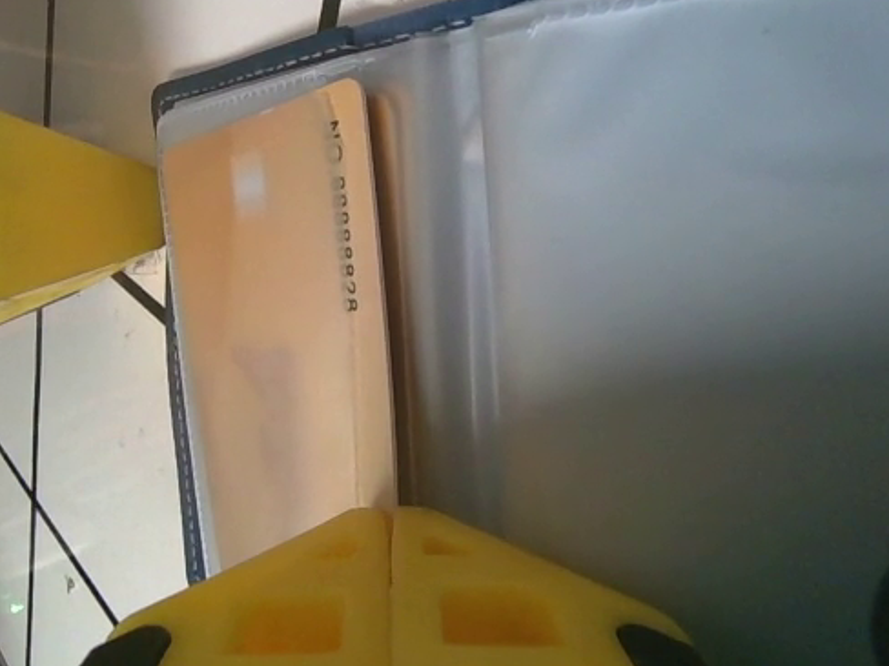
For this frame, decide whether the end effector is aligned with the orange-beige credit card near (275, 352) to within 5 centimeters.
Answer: Yes
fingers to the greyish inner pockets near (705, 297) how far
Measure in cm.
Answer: About 5.0 centimeters
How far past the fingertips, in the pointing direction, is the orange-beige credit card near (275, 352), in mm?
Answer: About 27 millimeters
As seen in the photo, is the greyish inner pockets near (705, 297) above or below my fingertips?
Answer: Above
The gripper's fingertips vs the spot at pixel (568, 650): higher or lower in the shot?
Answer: Higher
